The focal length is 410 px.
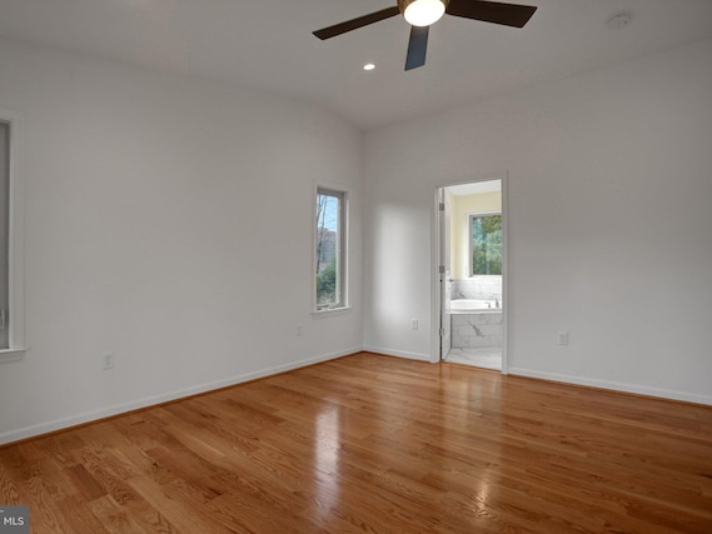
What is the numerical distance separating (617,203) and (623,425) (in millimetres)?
1895

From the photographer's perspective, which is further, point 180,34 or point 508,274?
point 508,274

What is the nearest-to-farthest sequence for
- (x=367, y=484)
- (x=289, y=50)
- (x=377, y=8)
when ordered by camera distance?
(x=367, y=484) → (x=377, y=8) → (x=289, y=50)

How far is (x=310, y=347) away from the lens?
467 centimetres

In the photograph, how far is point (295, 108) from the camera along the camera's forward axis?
175 inches

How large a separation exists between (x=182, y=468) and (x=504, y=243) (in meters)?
3.51

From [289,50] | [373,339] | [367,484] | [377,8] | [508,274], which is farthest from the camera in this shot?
[373,339]

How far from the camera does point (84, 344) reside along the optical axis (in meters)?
2.94

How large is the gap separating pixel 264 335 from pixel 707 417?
12.2ft

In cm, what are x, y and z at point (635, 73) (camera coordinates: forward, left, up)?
(362, -241, 168)

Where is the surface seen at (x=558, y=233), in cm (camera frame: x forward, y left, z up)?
(400, -194, 32)

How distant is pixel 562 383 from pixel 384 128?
3517 mm

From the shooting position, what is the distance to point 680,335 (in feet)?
11.3

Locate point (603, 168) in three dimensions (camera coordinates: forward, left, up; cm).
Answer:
(376, -223, 89)

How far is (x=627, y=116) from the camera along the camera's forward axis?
12.0 ft

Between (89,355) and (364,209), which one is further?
(364,209)

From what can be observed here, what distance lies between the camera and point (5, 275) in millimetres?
2656

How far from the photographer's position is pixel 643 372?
3601 mm

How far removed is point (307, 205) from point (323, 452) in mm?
2795

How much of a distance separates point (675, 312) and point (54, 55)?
5.15 meters

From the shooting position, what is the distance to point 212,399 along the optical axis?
349 cm

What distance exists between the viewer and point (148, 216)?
10.8 feet

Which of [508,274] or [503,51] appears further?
[508,274]
